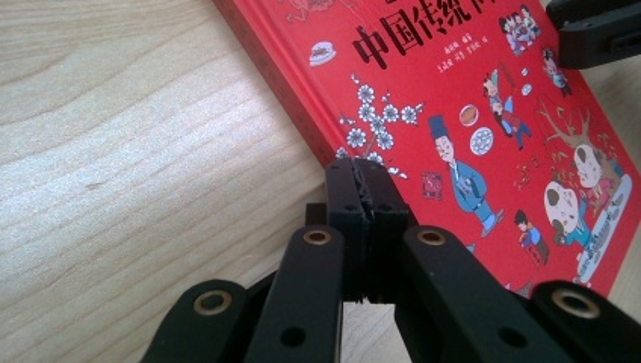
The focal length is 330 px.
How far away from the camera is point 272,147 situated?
0.358ft

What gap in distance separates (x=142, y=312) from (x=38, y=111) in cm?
5.8

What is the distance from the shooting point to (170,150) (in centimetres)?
9.5

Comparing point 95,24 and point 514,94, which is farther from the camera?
point 514,94

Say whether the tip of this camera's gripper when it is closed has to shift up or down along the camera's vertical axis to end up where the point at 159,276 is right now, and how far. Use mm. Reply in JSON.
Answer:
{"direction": "down", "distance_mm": 23}

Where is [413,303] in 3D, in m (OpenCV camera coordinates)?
(0.019, 0.025, 0.068)

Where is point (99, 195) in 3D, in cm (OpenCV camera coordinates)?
(-5.7, 0.4, 8.5)

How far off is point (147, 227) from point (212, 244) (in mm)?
18

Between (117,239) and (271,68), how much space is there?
0.206ft

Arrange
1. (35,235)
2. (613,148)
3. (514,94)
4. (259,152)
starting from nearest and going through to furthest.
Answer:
(35,235) → (259,152) → (514,94) → (613,148)

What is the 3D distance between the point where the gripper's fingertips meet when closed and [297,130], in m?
0.027

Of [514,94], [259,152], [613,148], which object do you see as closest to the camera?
[259,152]

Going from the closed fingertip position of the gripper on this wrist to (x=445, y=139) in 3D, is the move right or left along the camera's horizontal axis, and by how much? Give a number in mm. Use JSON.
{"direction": "right", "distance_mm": 37}

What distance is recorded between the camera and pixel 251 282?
9.7 cm

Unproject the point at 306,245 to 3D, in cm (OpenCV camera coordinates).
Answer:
(-0.3, 1.3, 6.7)

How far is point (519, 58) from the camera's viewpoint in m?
0.166

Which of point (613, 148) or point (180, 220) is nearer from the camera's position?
point (180, 220)

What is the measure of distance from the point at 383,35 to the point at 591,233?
0.472ft

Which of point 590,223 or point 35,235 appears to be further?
point 590,223

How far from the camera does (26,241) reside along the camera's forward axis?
0.251 feet

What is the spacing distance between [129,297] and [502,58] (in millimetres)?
181

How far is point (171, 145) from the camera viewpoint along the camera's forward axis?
95mm

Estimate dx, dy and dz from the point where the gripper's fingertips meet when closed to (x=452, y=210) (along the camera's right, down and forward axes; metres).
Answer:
(0.037, 0.008, 0.004)

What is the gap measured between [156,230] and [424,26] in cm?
12.3

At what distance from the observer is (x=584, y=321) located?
5.1 centimetres

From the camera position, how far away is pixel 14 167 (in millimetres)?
78

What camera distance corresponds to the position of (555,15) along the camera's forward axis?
0.612ft
